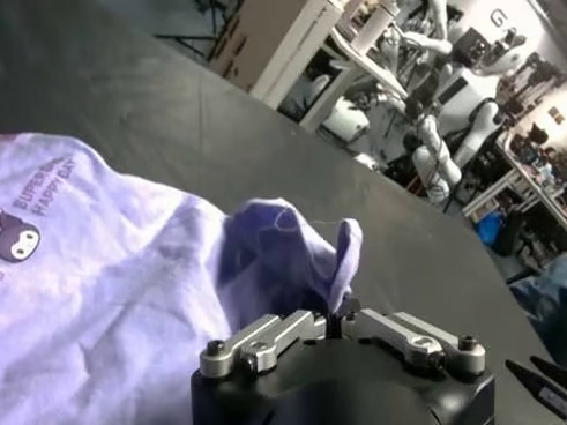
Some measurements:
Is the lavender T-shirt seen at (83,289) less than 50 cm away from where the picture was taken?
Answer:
yep
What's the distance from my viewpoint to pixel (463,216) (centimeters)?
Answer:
around 371.8 cm
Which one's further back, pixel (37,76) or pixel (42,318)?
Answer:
pixel (37,76)
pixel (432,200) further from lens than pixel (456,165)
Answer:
yep
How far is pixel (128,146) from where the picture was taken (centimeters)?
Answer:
around 33.2 cm
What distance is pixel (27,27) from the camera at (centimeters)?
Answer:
around 35.2 cm
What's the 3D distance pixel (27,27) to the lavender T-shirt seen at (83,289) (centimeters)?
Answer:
around 26.7 cm
